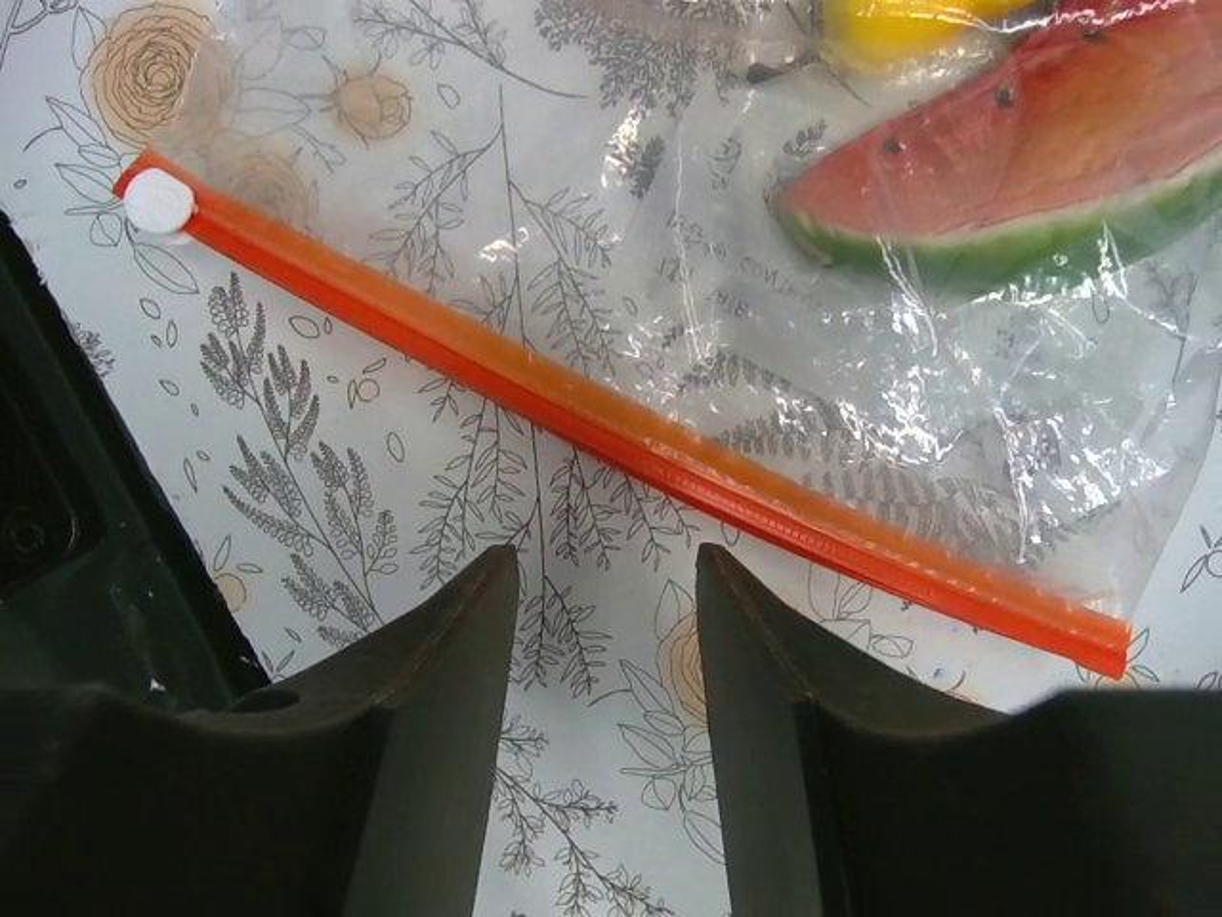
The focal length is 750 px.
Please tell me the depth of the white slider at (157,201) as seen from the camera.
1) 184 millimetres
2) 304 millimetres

1)

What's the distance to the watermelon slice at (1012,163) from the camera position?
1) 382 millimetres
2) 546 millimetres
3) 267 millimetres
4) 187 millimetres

4)

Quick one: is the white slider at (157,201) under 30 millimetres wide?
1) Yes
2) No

1)

